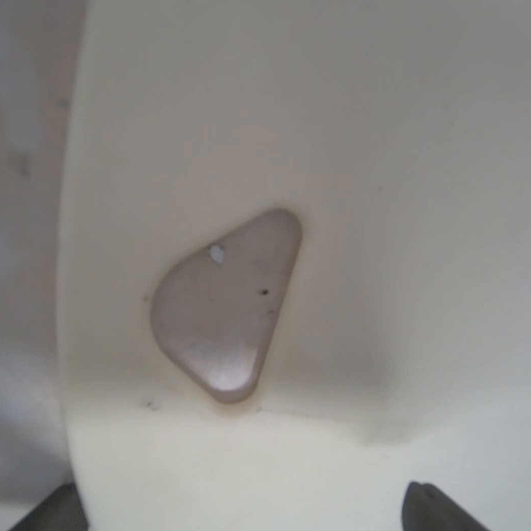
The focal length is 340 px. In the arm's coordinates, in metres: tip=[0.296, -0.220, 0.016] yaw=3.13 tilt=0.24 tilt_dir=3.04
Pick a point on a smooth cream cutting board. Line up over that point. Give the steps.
Smooth cream cutting board: at (513, 246)
Where the gripper would land: (230, 484)
Offset right in the picture ~ 0.065 m
Offset up in the picture ~ 0.062 m
Picture right, in the arm's axes = (cos(yaw), sin(yaw)) = (cos(3.13), sin(3.13)) = (-1.000, 0.012)
Picture up, in the arm's axes = (-sin(yaw), cos(yaw)) = (-0.012, -1.000)
Move = offset right * picture right + offset up * picture up = 0.065 * (-1.000, 0.012) + 0.062 * (-0.012, -1.000) = (-0.066, -0.061) m
Goal = tip + move = (0.296, -0.220) + (-0.066, -0.061) = (0.230, -0.281) m
Length of the move = sqrt((-0.066)**2 + (-0.061)**2) = 0.090 m
Lined up before moving (within 0.02 m)? 0.090 >= 0.02, so no
